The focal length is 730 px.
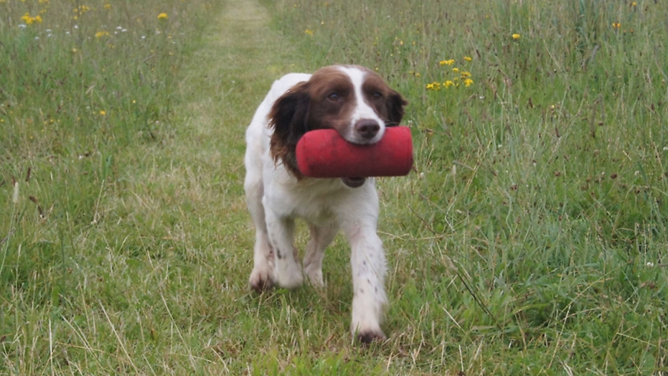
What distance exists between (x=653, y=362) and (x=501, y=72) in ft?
7.47

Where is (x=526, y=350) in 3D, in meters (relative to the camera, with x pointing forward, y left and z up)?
(2.30, -0.61, -0.52)

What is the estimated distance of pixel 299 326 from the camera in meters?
2.63

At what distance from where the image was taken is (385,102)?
9.99 feet

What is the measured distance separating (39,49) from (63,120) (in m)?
1.50

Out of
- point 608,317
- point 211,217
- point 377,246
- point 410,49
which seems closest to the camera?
point 608,317

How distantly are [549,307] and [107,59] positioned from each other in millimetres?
5087

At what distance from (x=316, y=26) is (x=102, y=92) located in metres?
4.53

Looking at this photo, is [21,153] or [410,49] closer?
[21,153]

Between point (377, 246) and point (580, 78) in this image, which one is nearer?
point (377, 246)

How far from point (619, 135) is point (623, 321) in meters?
1.32

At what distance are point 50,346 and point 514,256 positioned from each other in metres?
1.63

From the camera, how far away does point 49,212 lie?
10.6 ft

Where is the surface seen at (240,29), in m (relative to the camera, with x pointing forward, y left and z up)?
(12.69, 1.62, 2.73)

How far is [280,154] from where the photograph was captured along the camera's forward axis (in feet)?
9.89

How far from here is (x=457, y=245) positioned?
2991mm

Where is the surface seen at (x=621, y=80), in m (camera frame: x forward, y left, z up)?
(4.08, -1.62, 0.61)

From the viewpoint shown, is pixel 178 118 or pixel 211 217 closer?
pixel 211 217

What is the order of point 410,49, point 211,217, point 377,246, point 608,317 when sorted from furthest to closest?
point 410,49, point 211,217, point 377,246, point 608,317

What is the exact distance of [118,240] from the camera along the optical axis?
3.45 meters

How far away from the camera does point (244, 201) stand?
4285 millimetres

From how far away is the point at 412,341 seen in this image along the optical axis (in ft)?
8.05

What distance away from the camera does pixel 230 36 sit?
38.1 feet
